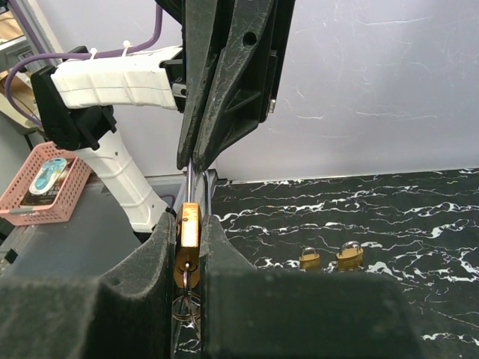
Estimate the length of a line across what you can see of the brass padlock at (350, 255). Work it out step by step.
Physical span ~ 4.4 cm
Edges: (336, 256), (362, 255)
Span in the image = sqrt((362 - 336)**2 + (256 - 255)**2) = 26 px
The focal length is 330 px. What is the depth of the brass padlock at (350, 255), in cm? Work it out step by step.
Distance = focal length * physical span / span in the image = 330 * 4.4 / 26 = 55.8 cm
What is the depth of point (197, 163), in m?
0.18
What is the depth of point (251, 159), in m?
0.86
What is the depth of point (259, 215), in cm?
75.6
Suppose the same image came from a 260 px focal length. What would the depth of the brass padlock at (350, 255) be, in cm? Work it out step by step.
Distance = focal length * physical span / span in the image = 260 * 4.4 / 26 = 44.0 cm
